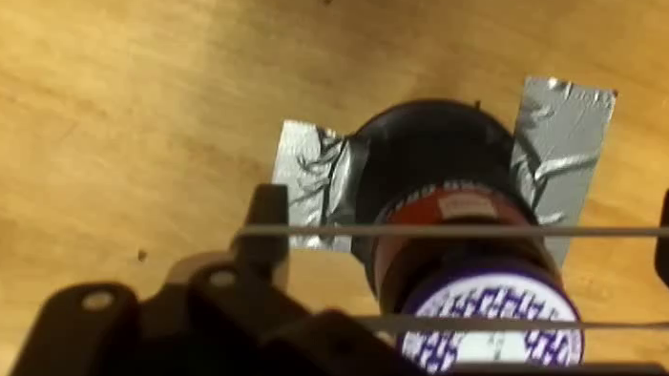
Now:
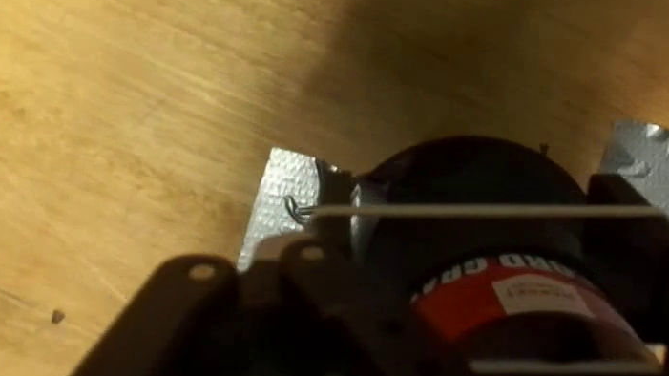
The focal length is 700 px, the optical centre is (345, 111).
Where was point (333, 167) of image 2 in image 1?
[328, 131]
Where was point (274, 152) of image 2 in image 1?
[286, 124]
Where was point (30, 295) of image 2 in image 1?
[120, 241]
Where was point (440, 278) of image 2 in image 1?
[406, 199]
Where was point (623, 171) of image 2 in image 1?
[535, 113]
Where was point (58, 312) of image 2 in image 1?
[142, 251]
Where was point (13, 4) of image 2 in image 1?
[91, 39]
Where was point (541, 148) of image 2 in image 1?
[475, 103]
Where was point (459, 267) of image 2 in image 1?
[418, 191]
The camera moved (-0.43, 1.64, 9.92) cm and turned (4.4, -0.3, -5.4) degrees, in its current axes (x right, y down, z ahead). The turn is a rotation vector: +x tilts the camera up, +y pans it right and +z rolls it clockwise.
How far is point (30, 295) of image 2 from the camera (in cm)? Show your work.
In image 1: (120, 241)
Lens distortion: small
Corrected for the turn = (120, 241) rotated by (-4.4, 0.3, 5.4) degrees = (106, 275)
Disparity in x = 106 - 30 = 76 px
Pixels from centre = 106 - 345 = -239 px
Depth = (focal length * move right - pixels from centre * move ahead) / disparity = (700 * (-0.43) - (-239) * 9.92) / 76 = (-301 - (-2370.88)) / 76 = 2069.88 / 76 = 27.2 cm
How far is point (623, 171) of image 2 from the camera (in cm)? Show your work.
In image 1: (535, 113)
Lens distortion: small
Corrected for the turn = (535, 113) rotated by (-4.4, 0.3, 5.4) degrees = (536, 185)
Disparity in x = 536 - 623 = -87 px
Pixels from centre = 536 - 345 = 191 px
Depth = (focal length * move right - pixels from centre * move ahead) / disparity = (700 * (-0.43) - 191 * 9.92) / (-87) = (-301 - 1894.72) / (-87) = -2195.72 / (-87) = 25.2 cm
